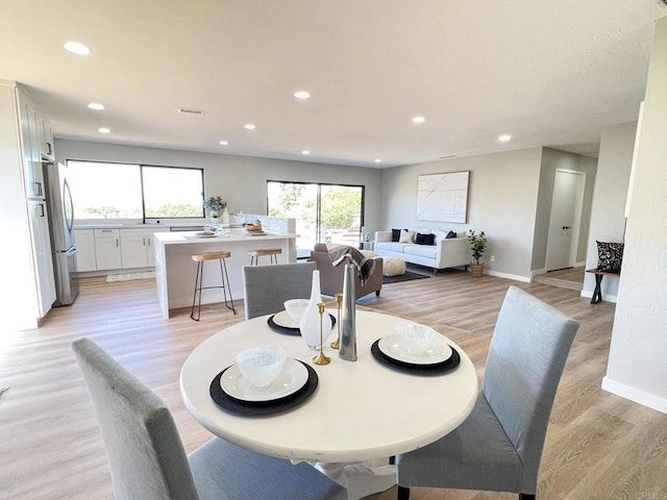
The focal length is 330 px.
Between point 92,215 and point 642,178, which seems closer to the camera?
point 642,178

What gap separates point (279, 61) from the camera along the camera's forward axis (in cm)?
249

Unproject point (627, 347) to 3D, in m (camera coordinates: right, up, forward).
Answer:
(2.00, -0.66, 2.27)

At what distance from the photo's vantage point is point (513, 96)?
3.17 m

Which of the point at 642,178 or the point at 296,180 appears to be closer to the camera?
the point at 642,178

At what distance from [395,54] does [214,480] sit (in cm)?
258

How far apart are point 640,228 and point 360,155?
5322 millimetres

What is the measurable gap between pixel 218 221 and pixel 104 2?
3.99m

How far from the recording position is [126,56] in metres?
2.43

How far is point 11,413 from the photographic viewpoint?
6.82 feet

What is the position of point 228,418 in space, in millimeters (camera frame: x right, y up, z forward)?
(-282, -454, 899)

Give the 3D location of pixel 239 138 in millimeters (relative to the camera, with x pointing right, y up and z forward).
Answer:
(-1511, 1795, 5348)

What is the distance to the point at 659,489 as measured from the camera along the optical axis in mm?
1584

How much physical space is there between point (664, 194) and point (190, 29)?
309cm

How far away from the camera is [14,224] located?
319 cm

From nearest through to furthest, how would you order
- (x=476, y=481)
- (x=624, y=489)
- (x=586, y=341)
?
(x=476, y=481) < (x=624, y=489) < (x=586, y=341)

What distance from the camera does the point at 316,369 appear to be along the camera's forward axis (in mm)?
1177

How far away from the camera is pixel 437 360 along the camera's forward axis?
119cm

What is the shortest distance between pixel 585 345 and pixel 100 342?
463 centimetres

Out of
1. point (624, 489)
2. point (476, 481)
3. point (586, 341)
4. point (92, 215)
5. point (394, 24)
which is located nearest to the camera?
point (476, 481)

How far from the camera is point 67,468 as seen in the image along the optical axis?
5.47 ft

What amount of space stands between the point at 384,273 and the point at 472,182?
2765 millimetres

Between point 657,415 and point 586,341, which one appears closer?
point 657,415
